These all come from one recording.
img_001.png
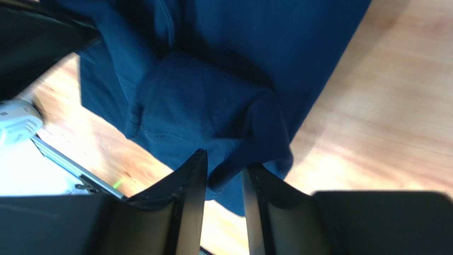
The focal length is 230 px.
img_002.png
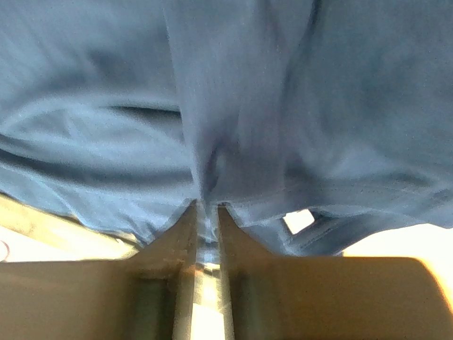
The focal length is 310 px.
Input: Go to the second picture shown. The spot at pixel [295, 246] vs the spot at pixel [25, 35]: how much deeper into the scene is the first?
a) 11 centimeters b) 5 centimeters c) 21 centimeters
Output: b
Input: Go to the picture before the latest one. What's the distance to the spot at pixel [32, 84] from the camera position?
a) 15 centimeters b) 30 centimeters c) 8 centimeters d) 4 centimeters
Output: a
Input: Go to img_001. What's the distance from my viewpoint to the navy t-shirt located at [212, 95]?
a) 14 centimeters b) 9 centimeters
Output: a
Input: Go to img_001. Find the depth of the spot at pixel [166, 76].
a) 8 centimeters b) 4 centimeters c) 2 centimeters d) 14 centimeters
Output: d
